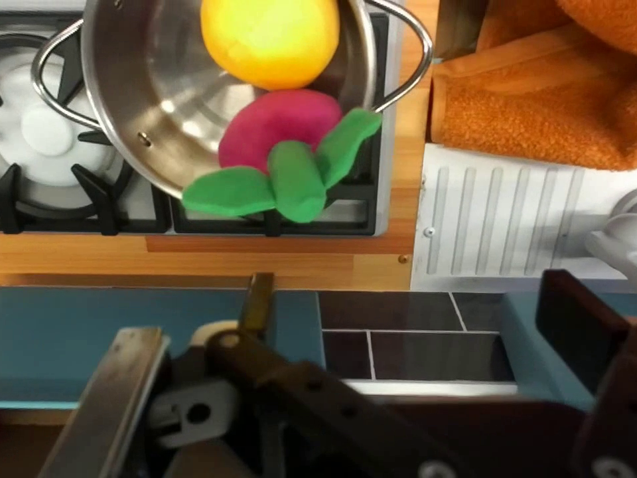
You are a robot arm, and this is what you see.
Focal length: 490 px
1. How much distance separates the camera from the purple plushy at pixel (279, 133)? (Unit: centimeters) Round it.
22cm
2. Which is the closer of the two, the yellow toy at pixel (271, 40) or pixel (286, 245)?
the yellow toy at pixel (271, 40)
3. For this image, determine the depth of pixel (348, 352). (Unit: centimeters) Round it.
30cm
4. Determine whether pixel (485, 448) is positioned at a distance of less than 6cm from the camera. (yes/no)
no
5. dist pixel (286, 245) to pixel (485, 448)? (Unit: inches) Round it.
11in
